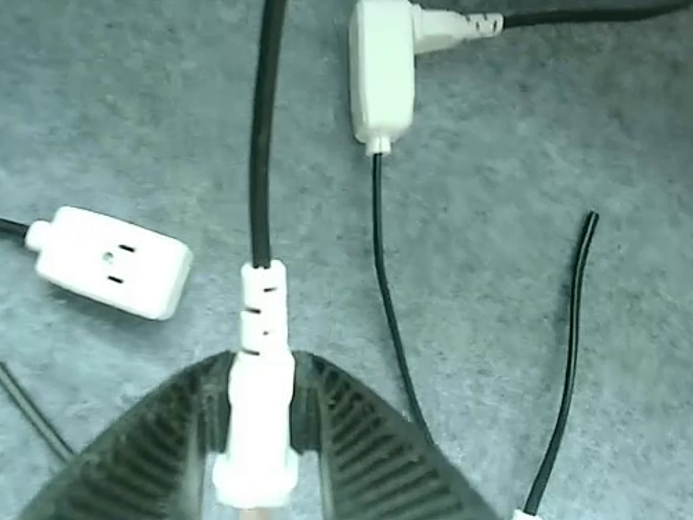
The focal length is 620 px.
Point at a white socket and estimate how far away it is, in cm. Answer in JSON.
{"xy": [111, 260], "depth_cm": 22.5}
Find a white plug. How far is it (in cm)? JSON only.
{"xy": [253, 423], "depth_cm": 11.1}
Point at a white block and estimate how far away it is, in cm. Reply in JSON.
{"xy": [381, 68], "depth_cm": 23.6}
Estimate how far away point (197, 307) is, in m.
0.250
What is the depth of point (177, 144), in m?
0.252
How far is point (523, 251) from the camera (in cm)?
27.2
